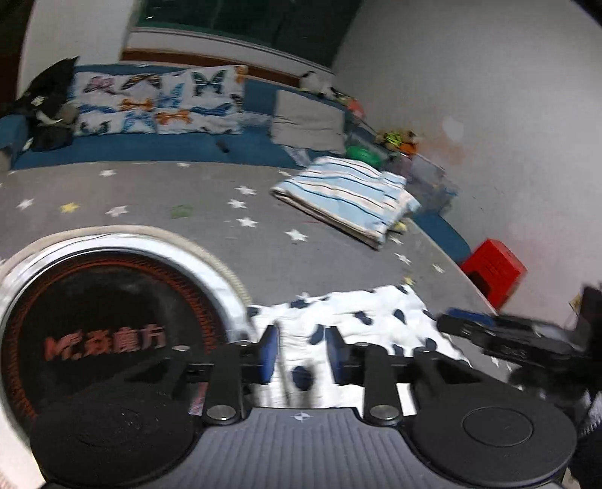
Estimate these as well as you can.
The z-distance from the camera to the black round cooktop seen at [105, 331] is 183 millimetres.
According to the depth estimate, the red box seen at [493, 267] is 1128 millimetres from the camera.
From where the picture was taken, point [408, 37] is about 1570 millimetres away.
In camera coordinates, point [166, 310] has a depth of 224 millimetres.
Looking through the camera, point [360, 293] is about 265 millimetres away.
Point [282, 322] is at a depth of 205 millimetres.
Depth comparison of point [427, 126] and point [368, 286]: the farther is point [427, 126].
